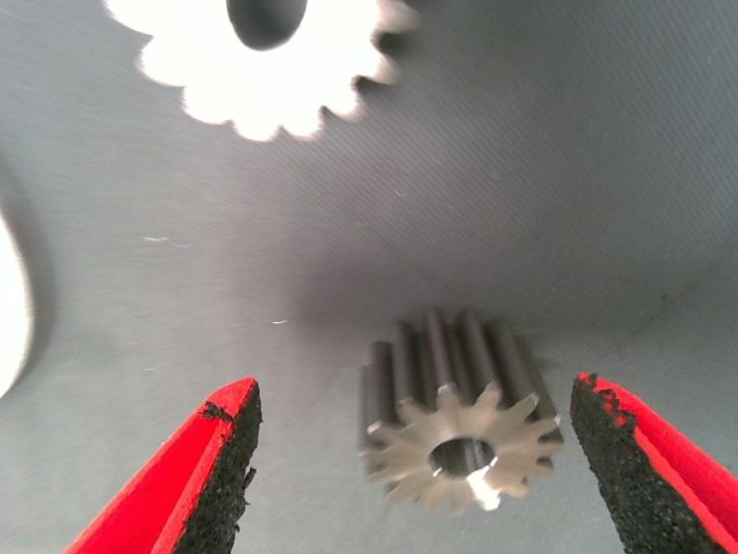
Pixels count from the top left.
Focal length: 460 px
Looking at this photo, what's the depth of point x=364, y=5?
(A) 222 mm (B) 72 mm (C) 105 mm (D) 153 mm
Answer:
(B)
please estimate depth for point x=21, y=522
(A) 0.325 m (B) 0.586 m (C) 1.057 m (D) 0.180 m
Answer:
(D)
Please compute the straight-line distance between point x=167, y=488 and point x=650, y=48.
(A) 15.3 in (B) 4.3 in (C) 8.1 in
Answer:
(B)
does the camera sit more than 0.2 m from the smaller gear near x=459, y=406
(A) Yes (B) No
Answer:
(B)
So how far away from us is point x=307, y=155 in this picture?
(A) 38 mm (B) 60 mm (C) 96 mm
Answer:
(C)
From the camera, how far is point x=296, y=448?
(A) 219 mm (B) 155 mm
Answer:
(B)
